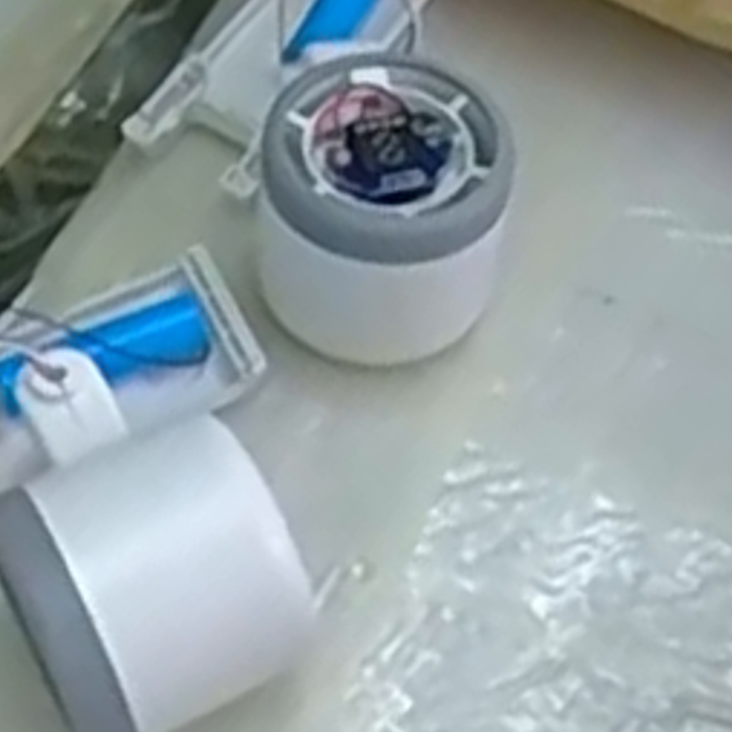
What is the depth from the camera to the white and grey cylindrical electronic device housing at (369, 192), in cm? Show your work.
Edge pixels: (384, 52), (384, 369)
Physical span across the line of sight ≈ 7.6 cm
Apparent span = 369 - 52 = 317 px
Focal length ≈ 1850 px
Distance from the camera = focal length × physical span / apparent span = 1850 × 7.6 / 317 = 44.4 cm
